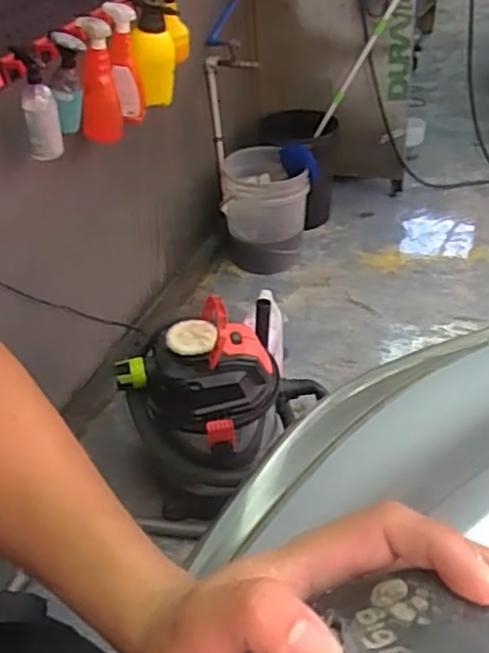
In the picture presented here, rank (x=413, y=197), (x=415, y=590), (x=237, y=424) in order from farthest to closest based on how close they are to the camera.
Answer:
(x=413, y=197), (x=237, y=424), (x=415, y=590)

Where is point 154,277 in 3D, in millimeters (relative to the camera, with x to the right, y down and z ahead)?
(-290, -159, 2104)

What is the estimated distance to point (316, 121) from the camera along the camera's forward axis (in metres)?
2.516

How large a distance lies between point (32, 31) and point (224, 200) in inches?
39.64

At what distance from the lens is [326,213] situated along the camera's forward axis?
103.64 inches

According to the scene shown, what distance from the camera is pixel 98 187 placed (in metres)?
1.645

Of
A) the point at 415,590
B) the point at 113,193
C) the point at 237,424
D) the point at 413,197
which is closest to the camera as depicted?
the point at 415,590

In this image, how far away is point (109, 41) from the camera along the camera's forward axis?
1447mm

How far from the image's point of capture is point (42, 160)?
1409mm

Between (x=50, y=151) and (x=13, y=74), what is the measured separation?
0.579ft

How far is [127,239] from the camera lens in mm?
1889

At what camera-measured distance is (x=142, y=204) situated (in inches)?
78.09

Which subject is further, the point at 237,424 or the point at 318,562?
the point at 237,424

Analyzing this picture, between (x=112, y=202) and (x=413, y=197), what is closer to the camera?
(x=112, y=202)

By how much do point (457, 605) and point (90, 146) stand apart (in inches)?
58.26

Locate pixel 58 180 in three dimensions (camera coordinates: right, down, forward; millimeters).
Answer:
(-426, -336, 1476)

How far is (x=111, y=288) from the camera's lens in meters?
1.841

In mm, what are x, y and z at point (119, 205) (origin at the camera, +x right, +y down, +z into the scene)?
(-349, -338, 1810)

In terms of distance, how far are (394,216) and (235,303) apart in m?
0.875

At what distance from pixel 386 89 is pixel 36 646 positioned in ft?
7.953

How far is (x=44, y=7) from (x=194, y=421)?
0.946m

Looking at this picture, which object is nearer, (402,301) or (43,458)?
(43,458)

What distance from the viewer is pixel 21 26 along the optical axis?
1.354 m
